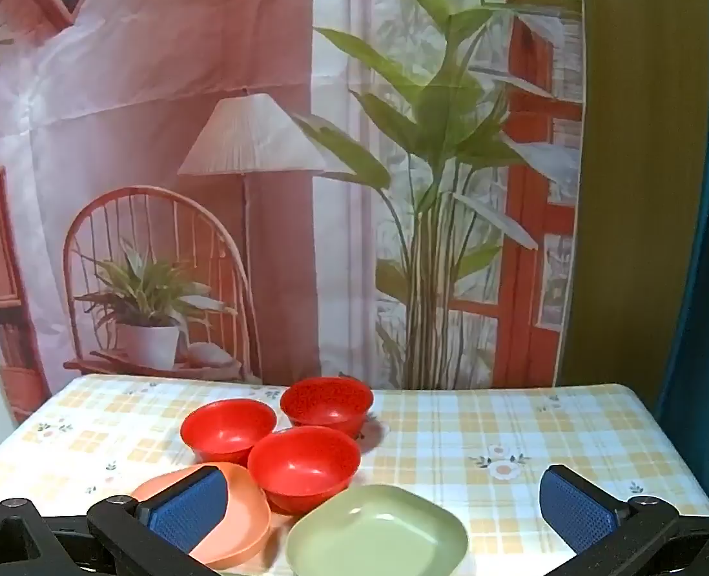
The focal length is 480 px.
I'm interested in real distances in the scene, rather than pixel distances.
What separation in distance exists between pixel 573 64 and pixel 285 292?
579 millimetres

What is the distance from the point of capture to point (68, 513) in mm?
449

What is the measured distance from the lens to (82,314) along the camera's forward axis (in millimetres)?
877

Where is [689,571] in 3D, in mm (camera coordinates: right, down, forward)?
(50, 41, 50)

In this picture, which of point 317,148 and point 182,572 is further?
point 317,148

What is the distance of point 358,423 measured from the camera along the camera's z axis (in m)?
0.57

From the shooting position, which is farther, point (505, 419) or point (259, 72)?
point (259, 72)

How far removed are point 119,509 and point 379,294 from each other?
27.24 inches

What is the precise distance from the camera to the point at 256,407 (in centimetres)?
59.1

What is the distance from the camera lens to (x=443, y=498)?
48.2cm

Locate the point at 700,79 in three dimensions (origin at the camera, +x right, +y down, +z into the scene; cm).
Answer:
(55.7, -37.4, 59.3)

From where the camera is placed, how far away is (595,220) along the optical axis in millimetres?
675

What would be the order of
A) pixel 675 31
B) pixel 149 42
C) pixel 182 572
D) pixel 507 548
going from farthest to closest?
pixel 149 42, pixel 675 31, pixel 507 548, pixel 182 572

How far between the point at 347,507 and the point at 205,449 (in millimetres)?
201

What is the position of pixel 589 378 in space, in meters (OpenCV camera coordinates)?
(0.407, 0.148, 0.756)

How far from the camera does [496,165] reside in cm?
67.1

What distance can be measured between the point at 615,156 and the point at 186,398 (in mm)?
764

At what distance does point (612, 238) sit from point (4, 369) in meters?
1.34

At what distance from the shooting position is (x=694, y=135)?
0.63 metres

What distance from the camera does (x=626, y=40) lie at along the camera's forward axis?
586 mm

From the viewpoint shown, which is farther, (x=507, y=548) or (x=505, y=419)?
(x=505, y=419)

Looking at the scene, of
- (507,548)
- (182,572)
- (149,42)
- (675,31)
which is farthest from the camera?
(149,42)

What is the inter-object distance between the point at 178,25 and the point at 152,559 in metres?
0.82
